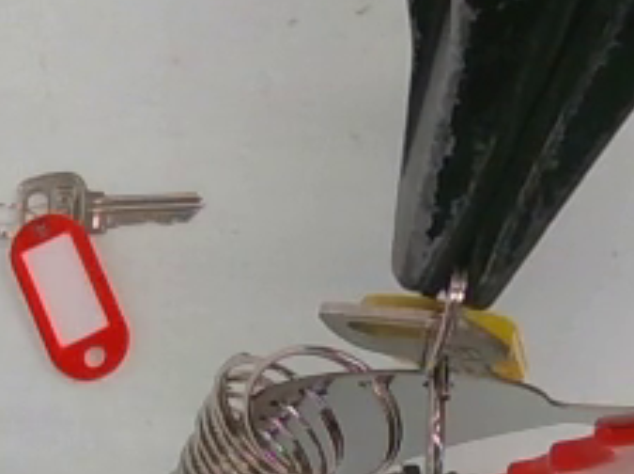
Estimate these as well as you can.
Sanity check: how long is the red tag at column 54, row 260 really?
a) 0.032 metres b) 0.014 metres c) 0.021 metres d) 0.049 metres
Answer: d
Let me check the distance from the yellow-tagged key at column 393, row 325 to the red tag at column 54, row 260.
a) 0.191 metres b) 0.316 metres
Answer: a
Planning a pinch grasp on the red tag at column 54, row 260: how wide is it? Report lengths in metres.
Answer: 0.021 metres.
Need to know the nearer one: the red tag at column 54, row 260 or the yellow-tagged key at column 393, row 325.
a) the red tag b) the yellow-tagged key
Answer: b
